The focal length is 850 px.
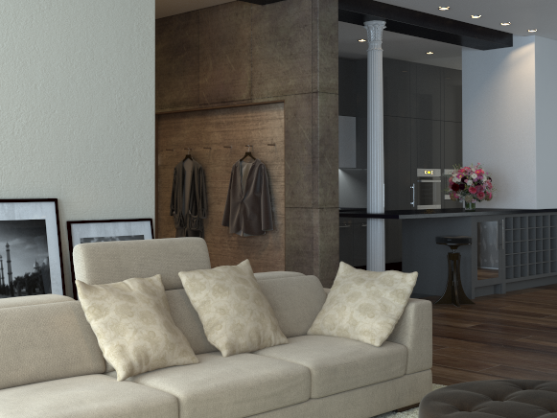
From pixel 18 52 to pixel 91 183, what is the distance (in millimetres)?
1001

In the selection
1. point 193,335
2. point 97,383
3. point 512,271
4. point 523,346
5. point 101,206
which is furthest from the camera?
point 512,271

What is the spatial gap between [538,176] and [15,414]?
8.26m

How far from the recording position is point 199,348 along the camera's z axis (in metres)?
4.22

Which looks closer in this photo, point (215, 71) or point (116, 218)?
point (116, 218)

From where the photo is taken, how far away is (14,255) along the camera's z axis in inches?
206

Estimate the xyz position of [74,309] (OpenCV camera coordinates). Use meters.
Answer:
(-0.93, 0.45, 3.84)

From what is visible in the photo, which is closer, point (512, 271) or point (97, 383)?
point (97, 383)

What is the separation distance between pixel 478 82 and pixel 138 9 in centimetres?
585

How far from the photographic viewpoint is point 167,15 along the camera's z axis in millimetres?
8757

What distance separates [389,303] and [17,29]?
2868 mm

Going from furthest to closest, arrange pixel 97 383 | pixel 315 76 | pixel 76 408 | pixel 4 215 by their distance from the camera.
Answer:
pixel 315 76 → pixel 4 215 → pixel 97 383 → pixel 76 408

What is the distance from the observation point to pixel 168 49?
879 cm

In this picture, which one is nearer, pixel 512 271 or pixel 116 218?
pixel 116 218

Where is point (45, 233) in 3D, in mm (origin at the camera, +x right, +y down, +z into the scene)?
(-1497, 157, 5412)

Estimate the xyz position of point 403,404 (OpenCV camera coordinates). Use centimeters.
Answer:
(65, 102, 457)

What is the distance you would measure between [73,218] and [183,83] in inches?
131

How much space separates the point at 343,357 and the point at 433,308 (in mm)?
4498

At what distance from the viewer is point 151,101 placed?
607 cm

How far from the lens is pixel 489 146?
1058 centimetres

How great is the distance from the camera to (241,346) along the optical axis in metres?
4.22

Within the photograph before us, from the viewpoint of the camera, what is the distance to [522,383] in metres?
3.82

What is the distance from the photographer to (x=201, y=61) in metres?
8.42
